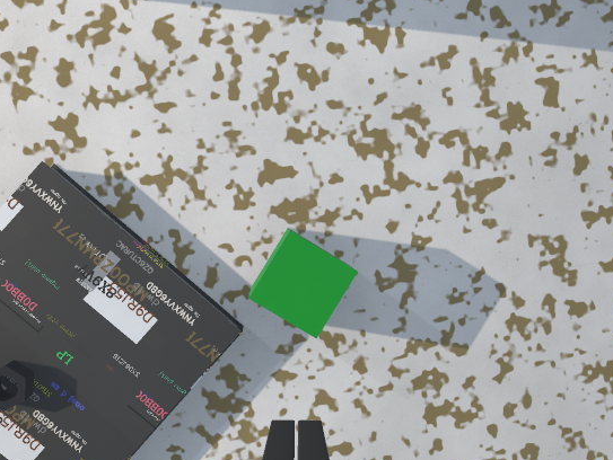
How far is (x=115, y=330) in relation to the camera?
0.928ft

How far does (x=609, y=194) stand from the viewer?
12.37 inches

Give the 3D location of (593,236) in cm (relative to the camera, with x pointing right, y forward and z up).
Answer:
(15.7, 31.4, -0.3)

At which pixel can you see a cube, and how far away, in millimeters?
(301, 283), 267 millimeters

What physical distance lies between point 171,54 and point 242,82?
0.039 metres

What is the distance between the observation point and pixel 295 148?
30.2 cm

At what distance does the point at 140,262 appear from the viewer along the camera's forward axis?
28.2 centimetres

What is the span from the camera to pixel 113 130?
11.63 inches

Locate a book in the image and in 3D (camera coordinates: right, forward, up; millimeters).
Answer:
(77, 344), at (-114, 282, -57)

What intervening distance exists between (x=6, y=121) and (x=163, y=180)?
8.4cm

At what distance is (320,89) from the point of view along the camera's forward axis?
30.2 centimetres

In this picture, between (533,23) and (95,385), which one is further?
(533,23)

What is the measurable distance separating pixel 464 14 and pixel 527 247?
12.9 centimetres

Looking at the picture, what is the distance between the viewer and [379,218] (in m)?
0.306

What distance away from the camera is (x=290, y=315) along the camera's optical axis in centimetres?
26.7

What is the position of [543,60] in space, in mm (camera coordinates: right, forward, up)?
(127, 309, 91)

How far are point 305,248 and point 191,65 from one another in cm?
11.5

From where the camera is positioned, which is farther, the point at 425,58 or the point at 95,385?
the point at 425,58
